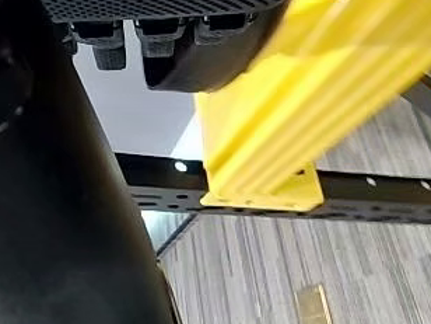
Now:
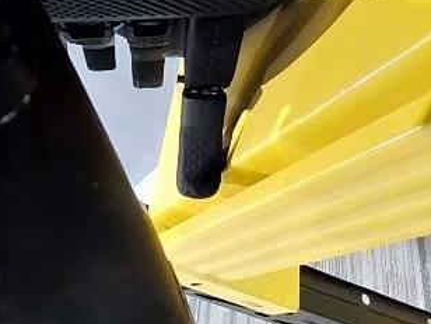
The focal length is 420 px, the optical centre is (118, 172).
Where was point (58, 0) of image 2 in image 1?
on the gripper
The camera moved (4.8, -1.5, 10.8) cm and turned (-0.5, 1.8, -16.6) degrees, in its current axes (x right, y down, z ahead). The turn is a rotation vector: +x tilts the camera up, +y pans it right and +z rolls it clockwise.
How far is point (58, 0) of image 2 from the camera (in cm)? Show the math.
Same point in image 1: it moves with the camera, so can't triangulate
Depth by eye ≈ 7.5 cm
